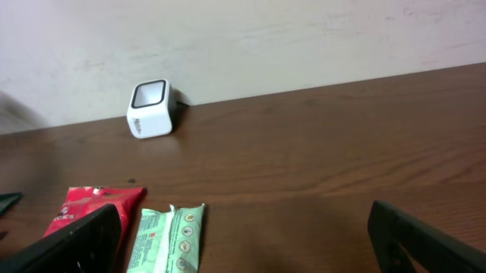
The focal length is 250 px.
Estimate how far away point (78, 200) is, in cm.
34.3
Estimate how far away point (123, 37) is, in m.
0.55
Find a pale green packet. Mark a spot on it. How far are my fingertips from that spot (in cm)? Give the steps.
Where the fingertips would meet: at (240, 225), depth ≈ 9.5 cm
Pale green packet: at (165, 246), depth ≈ 25.3 cm
Ahead = object depth − fingertip depth = 25.3 − 9.5 = 15.8 cm
Right of the fingertips ≈ -7.7 cm
Down from the fingertips ≈ 8.0 cm
Distance = √(ahead² + right² + down²) = √(15.8² + (-7.7)² + 8.0²) = 19.3 cm
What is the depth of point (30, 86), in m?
0.62
